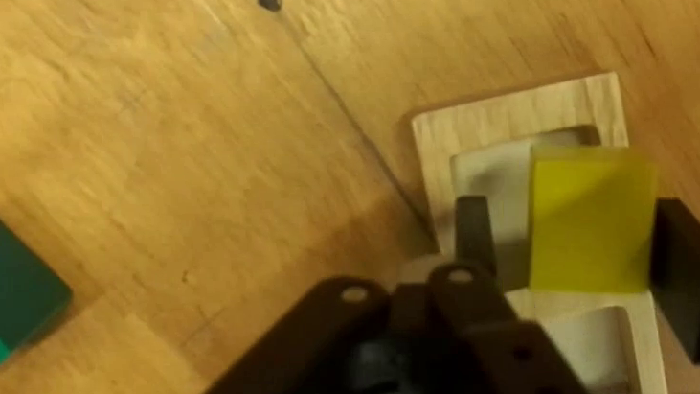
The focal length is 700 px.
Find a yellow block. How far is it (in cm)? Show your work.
Pixel: (593, 181)
Opposite edges: (590, 292), (595, 147)
Span in pixels = sqrt((595 - 590)**2 + (292 - 147)**2) = 145 px
Physical span ~ 3.4 cm
Depth = focal length * physical span / span in pixels = 700 * 3.4 / 145 = 16.4 cm
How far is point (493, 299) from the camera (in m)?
0.119
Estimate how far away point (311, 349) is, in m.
0.104
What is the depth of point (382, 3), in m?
0.178
